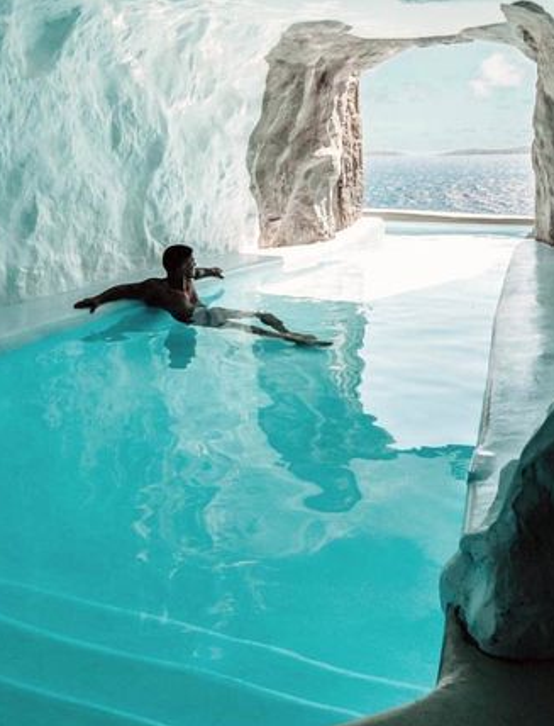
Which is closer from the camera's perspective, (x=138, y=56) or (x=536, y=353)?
(x=536, y=353)

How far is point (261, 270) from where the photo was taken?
9.60 m

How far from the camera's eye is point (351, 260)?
1117cm

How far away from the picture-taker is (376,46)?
35.5 feet

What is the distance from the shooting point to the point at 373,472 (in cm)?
381

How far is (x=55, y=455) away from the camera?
4.11 m

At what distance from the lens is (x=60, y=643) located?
2.44 meters

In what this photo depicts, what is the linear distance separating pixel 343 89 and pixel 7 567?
33.9 feet

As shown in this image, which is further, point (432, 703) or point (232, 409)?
point (232, 409)

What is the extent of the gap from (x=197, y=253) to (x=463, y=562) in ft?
26.7

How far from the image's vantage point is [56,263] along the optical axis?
24.6ft

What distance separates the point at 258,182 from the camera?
442 inches

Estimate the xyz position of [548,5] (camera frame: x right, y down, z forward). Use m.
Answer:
(2.28, -3.00, 7.43)

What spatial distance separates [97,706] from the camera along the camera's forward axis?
2152mm

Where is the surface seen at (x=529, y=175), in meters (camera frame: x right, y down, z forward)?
(15.30, -11.36, 53.91)

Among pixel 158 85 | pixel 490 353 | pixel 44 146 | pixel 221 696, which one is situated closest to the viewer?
pixel 221 696

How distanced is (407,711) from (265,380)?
3.83 metres

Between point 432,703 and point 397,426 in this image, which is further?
point 397,426

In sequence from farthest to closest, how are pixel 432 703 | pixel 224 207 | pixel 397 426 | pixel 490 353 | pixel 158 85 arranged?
pixel 224 207
pixel 158 85
pixel 490 353
pixel 397 426
pixel 432 703

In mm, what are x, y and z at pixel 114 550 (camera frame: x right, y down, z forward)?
(-559, 642, 3070)

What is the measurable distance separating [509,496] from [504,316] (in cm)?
442

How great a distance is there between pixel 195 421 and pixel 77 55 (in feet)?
13.5

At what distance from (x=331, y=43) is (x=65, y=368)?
247 inches
